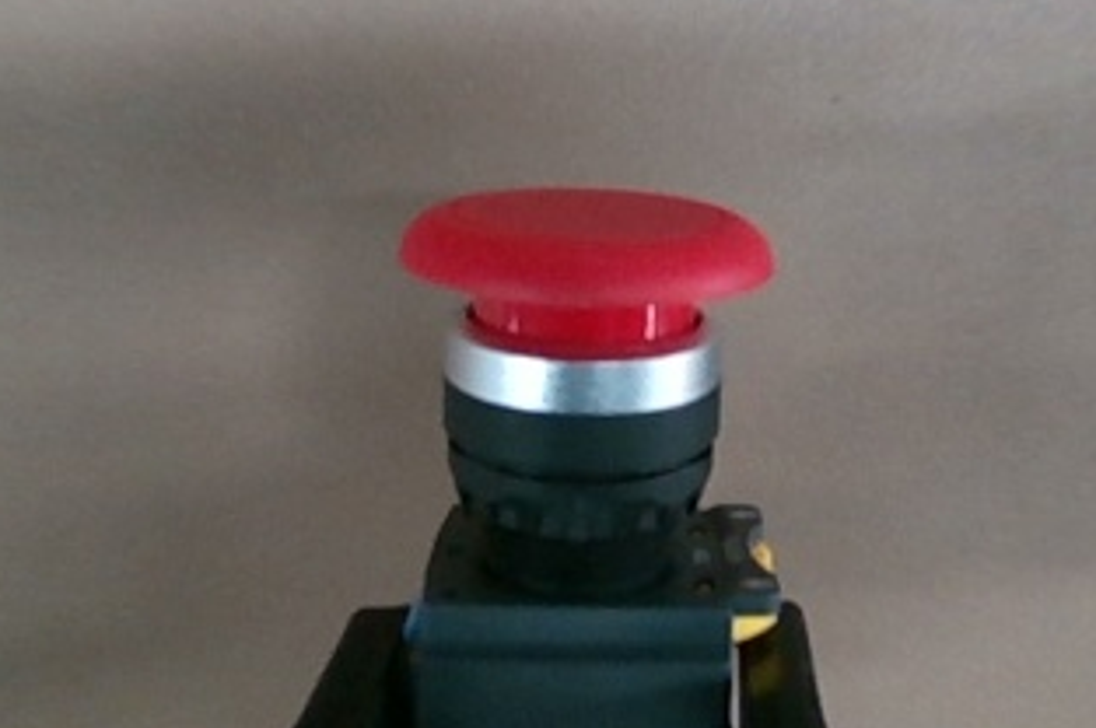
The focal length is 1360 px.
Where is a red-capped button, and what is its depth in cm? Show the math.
Location: (565, 274)
Edge pixels: (411, 273), (772, 273)
Size in the image = 772 - 411 = 361 px
Actual size ≈ 3.7 cm
Depth = focal length × actual size / size in the image = 1360 × 3.7 / 361 = 13.9 cm
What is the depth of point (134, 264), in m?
0.21
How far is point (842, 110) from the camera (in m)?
0.21
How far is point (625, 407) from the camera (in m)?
0.13
